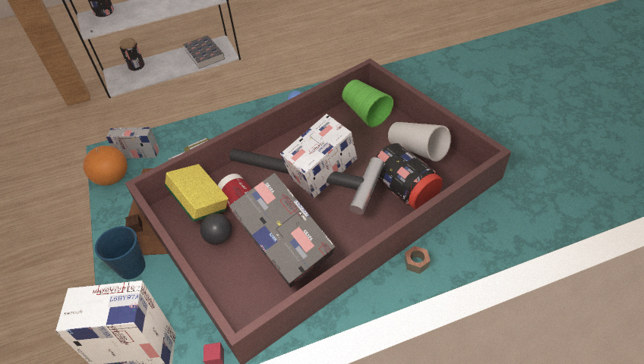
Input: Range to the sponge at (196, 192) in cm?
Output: 88.6
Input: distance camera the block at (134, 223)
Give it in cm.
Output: 91.5
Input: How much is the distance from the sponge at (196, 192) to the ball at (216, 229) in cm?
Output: 8.2
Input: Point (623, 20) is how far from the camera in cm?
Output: 131.3
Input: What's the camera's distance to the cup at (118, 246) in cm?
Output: 86.6
